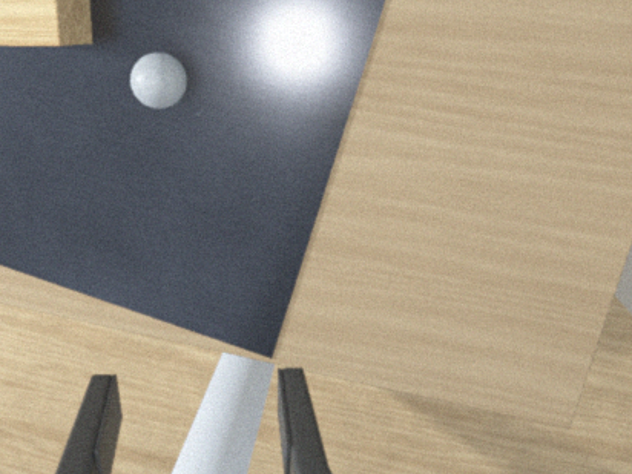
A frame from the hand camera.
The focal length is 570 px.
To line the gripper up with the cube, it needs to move 4.6 inches to the left.
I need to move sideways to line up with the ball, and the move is 1.5 inches to the left.
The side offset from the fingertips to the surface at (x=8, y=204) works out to 7.1 inches to the left.
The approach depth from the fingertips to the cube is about 11.3 inches.
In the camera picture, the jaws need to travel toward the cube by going up.
